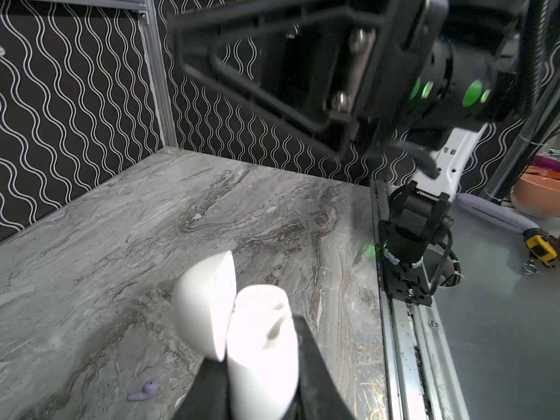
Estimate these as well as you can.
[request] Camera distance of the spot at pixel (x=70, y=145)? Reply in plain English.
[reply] The spot at pixel (x=70, y=145) sits about 548 millimetres away.
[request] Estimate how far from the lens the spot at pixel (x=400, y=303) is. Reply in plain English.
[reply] It's 417 millimetres away.
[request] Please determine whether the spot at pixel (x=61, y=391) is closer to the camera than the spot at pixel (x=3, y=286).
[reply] yes
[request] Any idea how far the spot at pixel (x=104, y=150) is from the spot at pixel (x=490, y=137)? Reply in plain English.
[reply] It's about 1021 millimetres.
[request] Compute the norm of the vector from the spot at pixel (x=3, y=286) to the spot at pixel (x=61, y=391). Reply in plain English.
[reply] They're about 230 millimetres apart.
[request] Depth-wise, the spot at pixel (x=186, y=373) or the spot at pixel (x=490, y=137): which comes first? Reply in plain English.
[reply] It's the spot at pixel (x=186, y=373).
